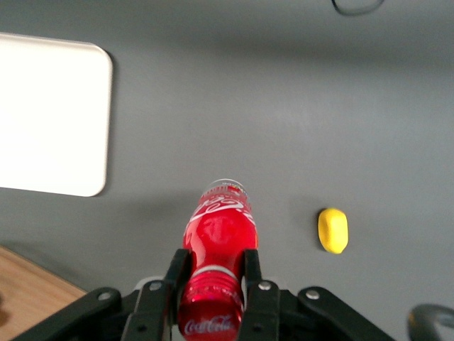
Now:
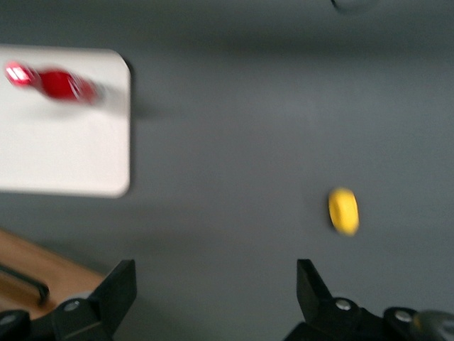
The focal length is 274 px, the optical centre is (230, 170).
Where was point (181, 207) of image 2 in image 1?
[159, 213]
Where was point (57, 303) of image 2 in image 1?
[13, 314]
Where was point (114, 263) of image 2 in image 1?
[83, 269]
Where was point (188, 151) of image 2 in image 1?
[170, 155]
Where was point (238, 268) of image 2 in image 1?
hidden
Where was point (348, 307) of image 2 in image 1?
on the gripper
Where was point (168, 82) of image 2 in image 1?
[153, 80]
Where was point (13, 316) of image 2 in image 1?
on the gripper
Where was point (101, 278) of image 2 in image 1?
[68, 284]
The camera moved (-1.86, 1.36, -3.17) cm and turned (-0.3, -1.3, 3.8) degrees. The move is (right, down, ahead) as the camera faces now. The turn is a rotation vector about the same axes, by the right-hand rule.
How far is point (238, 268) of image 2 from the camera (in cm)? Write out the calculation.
Match in image 1: hidden, so can't triangulate
Depth by eye ≈ 57.1 cm
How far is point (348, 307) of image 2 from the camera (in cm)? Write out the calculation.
Match in image 1: it moves with the camera, so can't triangulate
Depth by eye ≈ 9.2 cm
